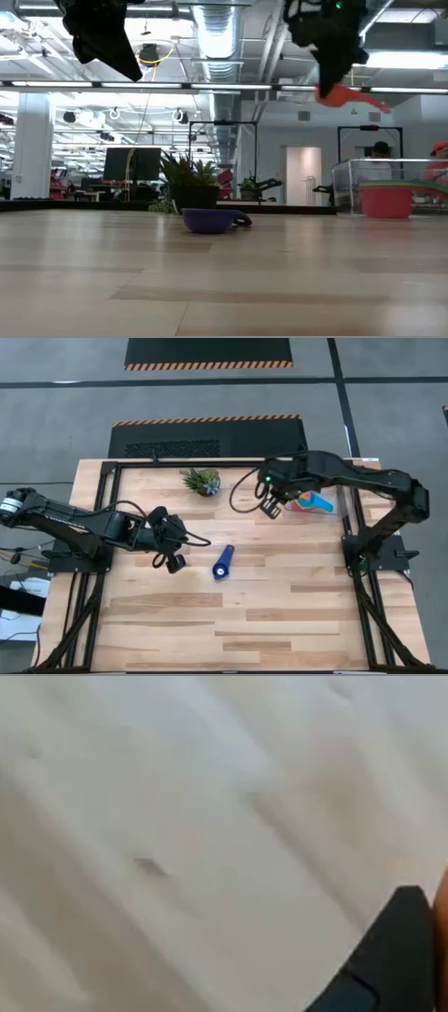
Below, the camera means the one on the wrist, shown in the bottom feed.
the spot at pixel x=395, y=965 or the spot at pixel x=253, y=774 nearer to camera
the spot at pixel x=395, y=965
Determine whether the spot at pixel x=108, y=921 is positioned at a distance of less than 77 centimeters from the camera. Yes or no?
yes
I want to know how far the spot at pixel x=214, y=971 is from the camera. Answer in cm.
about 32.0 centimeters
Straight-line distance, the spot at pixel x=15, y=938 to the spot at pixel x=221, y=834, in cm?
about 10.1 centimeters
